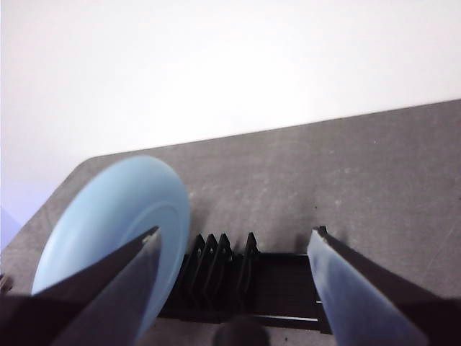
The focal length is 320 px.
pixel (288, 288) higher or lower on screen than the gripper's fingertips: lower
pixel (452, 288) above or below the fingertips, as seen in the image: below
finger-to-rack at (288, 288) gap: 40 centimeters
